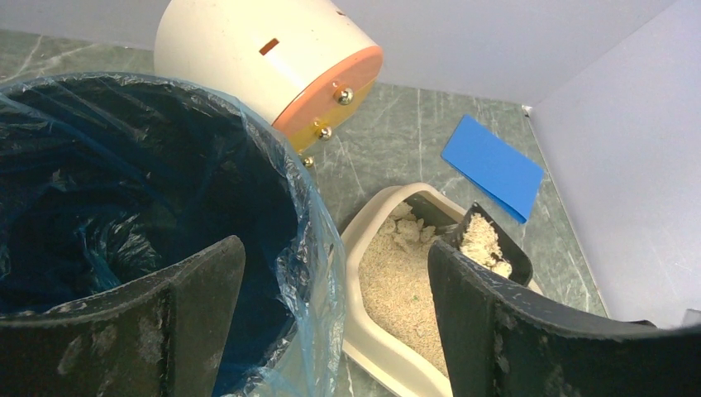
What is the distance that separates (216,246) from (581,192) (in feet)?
3.090

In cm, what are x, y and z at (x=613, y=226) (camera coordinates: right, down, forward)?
(58.7, 5.7, 78.5)

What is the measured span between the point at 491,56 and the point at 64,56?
75.3 cm

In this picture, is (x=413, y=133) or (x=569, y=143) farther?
(x=569, y=143)

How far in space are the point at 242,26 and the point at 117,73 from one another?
0.467ft

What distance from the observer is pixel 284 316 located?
0.761 ft

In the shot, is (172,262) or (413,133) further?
(413,133)

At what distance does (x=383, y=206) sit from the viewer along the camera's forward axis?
1.651 ft

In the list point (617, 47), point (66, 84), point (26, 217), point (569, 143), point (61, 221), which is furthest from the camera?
point (569, 143)

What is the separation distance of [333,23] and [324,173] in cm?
26.7

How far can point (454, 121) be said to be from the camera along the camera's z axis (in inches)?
31.28

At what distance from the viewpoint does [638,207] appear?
0.741m

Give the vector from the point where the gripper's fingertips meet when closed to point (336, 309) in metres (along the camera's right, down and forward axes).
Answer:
(-0.003, 0.059, 0.101)

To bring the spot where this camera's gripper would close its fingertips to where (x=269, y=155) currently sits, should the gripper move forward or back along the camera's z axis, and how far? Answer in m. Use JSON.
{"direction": "forward", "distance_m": 0.125}

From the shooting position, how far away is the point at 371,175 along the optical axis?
64.5 centimetres

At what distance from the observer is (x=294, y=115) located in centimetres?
35.8

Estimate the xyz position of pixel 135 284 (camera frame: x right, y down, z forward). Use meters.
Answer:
(-0.056, 0.022, 0.092)

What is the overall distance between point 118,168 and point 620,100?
3.060ft

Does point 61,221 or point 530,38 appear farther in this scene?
point 530,38

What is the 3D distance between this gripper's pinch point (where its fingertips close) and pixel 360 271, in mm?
403

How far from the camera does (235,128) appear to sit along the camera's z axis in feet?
0.903

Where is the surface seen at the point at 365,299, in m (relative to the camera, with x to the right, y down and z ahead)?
(0.024, 0.148, 0.532)

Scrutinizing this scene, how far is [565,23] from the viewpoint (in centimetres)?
68.6

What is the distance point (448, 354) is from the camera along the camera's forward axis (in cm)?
11.8

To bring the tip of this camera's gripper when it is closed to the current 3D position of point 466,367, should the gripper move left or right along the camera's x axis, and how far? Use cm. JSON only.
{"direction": "right", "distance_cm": 3.9}

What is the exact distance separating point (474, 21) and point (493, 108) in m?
0.282

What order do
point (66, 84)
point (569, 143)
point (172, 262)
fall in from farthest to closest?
point (569, 143) → point (172, 262) → point (66, 84)
